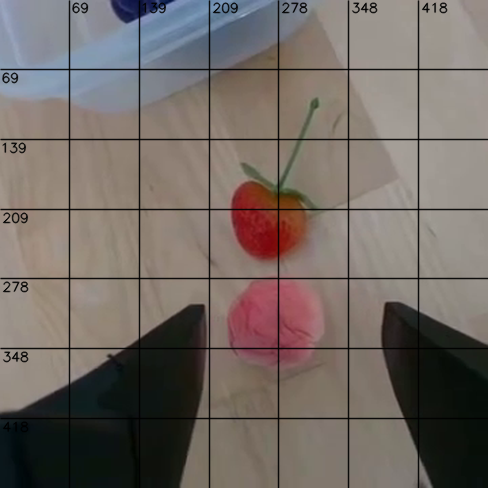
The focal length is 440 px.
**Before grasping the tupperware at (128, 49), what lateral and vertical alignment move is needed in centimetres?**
left by 4 centimetres, up by 6 centimetres

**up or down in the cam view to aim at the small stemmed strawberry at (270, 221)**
up

